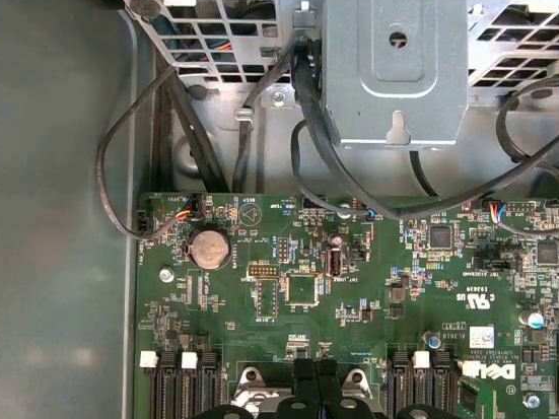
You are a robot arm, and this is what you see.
Looking at this photo, what's the depth of the metal drive cage at pixel (x=397, y=55)?
Answer:
0.136 metres
Camera distance of the green board at pixel (x=305, y=277)?
Answer:
0.213 metres
i need the depth for the point at (x=343, y=21)
Answer:
0.138 metres
Along the optical axis, what's the offset from the point at (x=15, y=255) to the point at (x=523, y=63)?
Answer:
0.063 metres
Is the point at (x=241, y=179) or is the point at (x=35, y=235) the farther one from the camera?
Answer:
The point at (x=241, y=179)
Give me the range from the camera to the point at (x=55, y=273).
Answer:
0.150 metres
distance from camera to the point at (x=315, y=205)?
Answer:
0.211 metres
